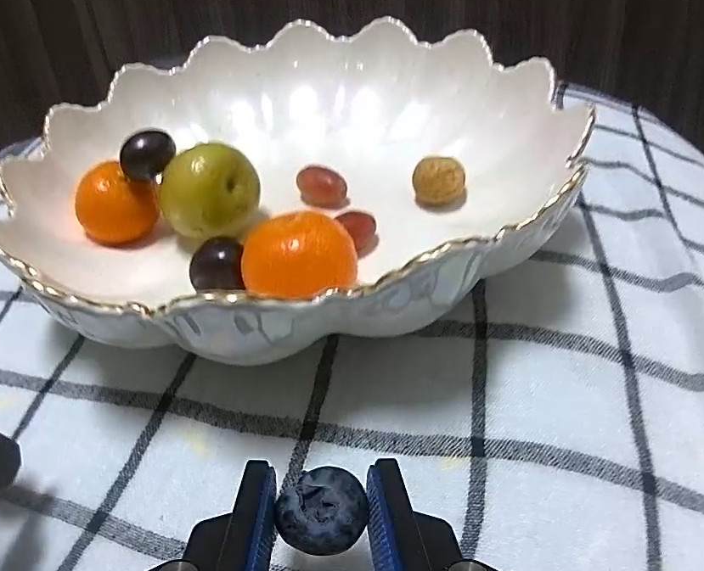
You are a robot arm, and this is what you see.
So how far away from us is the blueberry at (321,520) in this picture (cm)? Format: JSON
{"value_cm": 10.6}
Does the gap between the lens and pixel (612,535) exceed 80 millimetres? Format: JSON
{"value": true}
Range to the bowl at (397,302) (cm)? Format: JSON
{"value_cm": 14.7}
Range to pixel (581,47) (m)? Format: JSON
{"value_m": 0.616}
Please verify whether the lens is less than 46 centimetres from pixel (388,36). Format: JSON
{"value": true}
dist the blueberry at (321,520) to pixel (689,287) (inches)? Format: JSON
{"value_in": 7.3}
